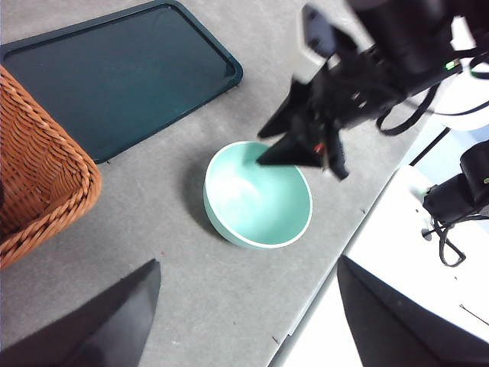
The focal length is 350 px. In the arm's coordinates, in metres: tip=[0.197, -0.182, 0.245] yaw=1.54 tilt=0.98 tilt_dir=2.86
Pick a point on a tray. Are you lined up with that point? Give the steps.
Tray: pixel (115, 73)
Where the gripper would land if it went straight down: (162, 353)
Offset right in the image ≈ -0.098 m
Offset up in the image ≈ 0.292 m
Image right, in the arm's axes = (cos(yaw), sin(yaw)) = (cos(1.54), sin(1.54)) = (0.031, 1.000)
Image up, in the arm's axes = (-sin(yaw), cos(yaw)) = (-1.000, 0.031)
Move = offset right × image right + offset up × image up = -0.098 × (0.031, 1.000) + 0.292 × (-1.000, 0.031) = (-0.295, -0.089) m
Goal = tip + move = (0.197, -0.182) + (-0.295, -0.089) = (-0.098, -0.271) m
Distance to move = √((-0.295)² + (-0.089)²) = 0.308 m
Lined up (within 0.02 m)? 0.308 ≥ 0.02, so no
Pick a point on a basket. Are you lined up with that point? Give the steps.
Basket: pixel (38, 176)
Where the gripper would land if it went straight down: (162, 353)
Offset right in the image ≈ -0.131 m
Offset up in the image ≈ 0.132 m
Image right, in the arm's axes = (cos(yaw), sin(yaw)) = (cos(1.54), sin(1.54)) = (0.031, 1.000)
Image up, in the arm's axes = (-sin(yaw), cos(yaw)) = (-1.000, 0.031)
Move = offset right × image right + offset up × image up = -0.131 × (0.031, 1.000) + 0.132 × (-1.000, 0.031) = (-0.136, -0.127) m
Goal = tip + move = (0.197, -0.182) + (-0.136, -0.127) = (0.061, -0.309) m
Distance to move = √((-0.136)² + (-0.127)²) = 0.186 m
Lined up (within 0.02 m)? 0.186 ≥ 0.02, so no
